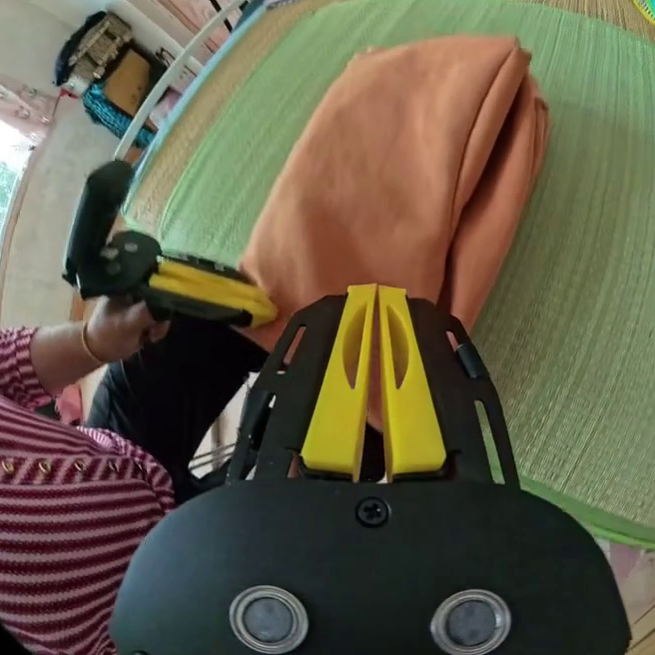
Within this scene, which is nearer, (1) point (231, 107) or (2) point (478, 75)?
(2) point (478, 75)

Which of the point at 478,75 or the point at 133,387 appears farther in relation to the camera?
the point at 133,387

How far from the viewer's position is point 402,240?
0.203 m

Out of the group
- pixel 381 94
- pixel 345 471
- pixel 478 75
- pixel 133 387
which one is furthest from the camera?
pixel 133 387

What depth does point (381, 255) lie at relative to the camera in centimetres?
21.4

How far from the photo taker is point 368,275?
0.726ft

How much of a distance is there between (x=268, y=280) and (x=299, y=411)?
21.6cm

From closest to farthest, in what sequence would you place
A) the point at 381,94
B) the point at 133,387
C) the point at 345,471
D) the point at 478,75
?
1. the point at 345,471
2. the point at 478,75
3. the point at 381,94
4. the point at 133,387

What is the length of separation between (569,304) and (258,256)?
0.980 feet

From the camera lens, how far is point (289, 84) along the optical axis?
383 mm

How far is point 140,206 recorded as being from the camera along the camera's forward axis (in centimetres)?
56.8

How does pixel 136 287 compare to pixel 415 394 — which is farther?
pixel 136 287

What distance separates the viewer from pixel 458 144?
169 mm

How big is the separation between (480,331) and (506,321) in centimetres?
2.5

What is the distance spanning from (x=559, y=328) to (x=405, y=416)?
20.6cm

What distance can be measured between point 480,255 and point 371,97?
18.9cm

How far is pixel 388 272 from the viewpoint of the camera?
0.696 feet

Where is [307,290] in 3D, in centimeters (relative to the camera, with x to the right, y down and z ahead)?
(-1.9, -3.3, 24.8)

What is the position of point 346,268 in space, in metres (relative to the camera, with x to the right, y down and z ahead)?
(0.016, -0.050, 0.229)

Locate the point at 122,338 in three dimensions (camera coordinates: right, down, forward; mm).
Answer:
(-214, 17, 250)

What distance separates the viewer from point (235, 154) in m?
0.413

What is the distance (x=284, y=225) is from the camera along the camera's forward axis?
25.1cm

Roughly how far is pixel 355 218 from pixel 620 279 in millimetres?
252
